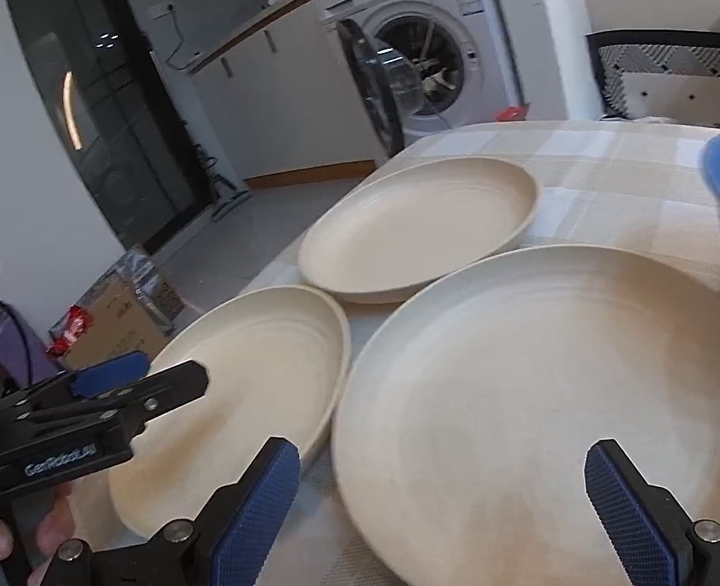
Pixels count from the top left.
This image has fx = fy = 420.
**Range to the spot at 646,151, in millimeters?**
325 mm.

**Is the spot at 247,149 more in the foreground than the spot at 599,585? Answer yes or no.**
No.

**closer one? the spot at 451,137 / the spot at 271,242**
The spot at 451,137.

